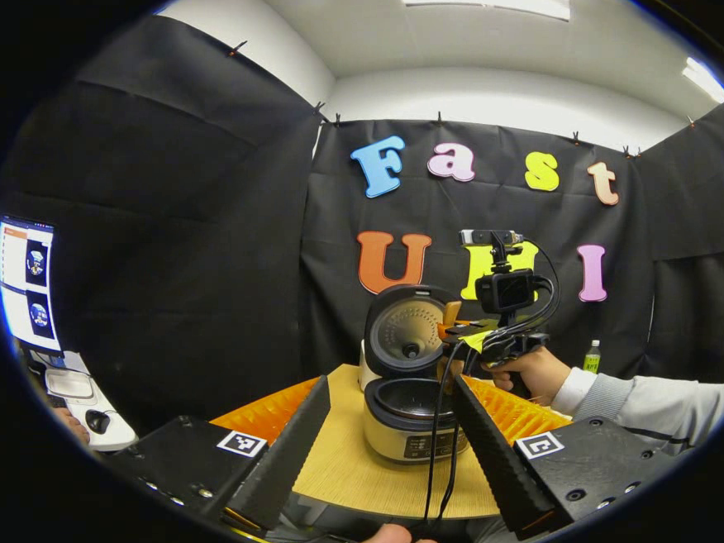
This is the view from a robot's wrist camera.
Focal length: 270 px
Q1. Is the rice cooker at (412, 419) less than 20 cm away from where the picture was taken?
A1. Nope.

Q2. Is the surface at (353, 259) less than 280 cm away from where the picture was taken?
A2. Yep.

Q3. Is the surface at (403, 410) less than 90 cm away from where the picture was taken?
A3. Yep.

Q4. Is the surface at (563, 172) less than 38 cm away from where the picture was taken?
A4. Nope.

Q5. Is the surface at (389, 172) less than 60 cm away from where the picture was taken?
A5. Nope.

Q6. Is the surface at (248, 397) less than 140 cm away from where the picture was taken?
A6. Yep.

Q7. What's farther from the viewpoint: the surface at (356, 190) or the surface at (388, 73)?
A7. surface at (388, 73)

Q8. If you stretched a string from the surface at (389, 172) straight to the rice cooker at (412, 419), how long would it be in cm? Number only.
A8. 110.4

